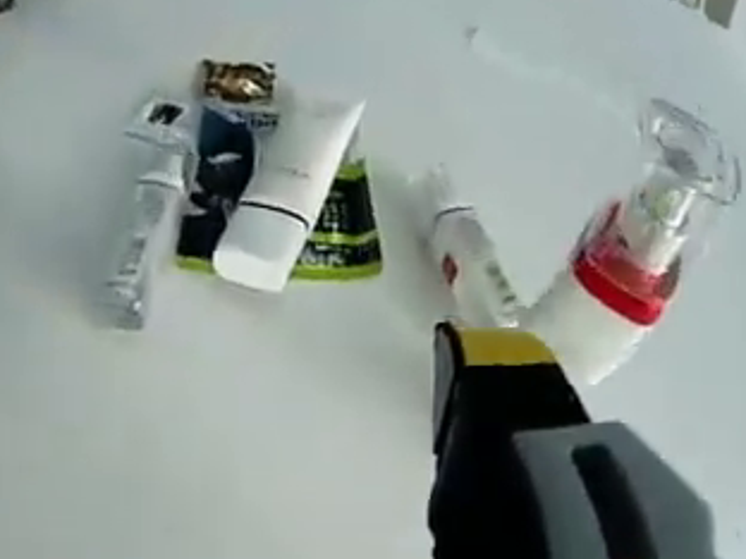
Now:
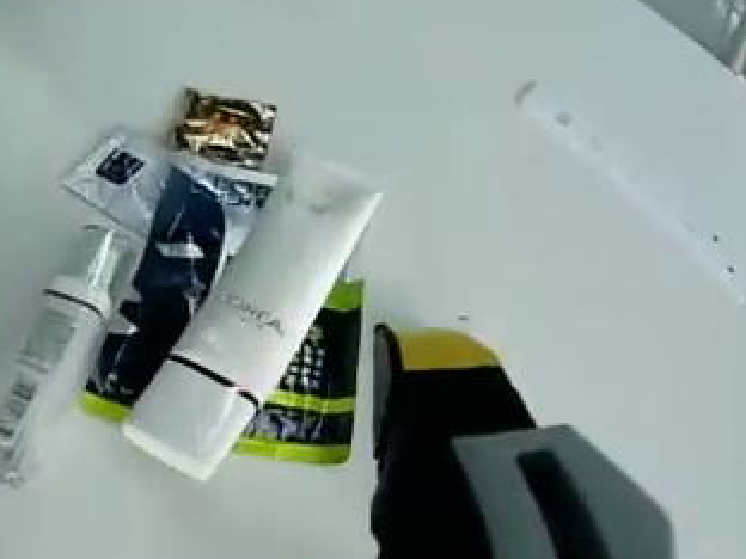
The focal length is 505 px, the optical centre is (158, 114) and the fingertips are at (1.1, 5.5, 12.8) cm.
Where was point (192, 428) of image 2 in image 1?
[263, 247]
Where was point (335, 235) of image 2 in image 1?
[336, 127]
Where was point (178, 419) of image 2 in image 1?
[252, 242]
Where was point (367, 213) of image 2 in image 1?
[356, 114]
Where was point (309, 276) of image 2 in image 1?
[322, 150]
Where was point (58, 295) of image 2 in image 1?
[146, 182]
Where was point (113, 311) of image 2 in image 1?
[187, 195]
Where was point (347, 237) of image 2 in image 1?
[345, 128]
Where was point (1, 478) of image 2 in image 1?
[130, 311]
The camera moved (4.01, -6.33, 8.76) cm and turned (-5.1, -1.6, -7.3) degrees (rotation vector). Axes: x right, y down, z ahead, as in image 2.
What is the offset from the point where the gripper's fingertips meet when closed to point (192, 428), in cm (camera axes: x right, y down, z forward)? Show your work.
In image 1: (263, 247)
Lens distortion: too large to triangulate
Depth by eye: about 15.4 cm
Right of the camera: about 1.2 cm
Down from the camera: about 11.2 cm
Offset = (right, down, depth) - fingertips = (1.2, 11.2, 15.4) - (1.1, 5.5, 12.8) = (0.1, 5.7, 2.6) cm
Between the fingers? no
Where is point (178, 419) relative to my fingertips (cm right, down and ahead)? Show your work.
In image 1: (252, 242)
Lens distortion: too large to triangulate
Depth by eye: about 15.7 cm
Right of the camera: about 0.7 cm
Down from the camera: about 10.9 cm
Offset = (right, down, depth) - fingertips = (0.7, 10.9, 15.7) - (1.1, 5.5, 12.8) = (-0.4, 5.4, 2.9) cm
Between the fingers? no
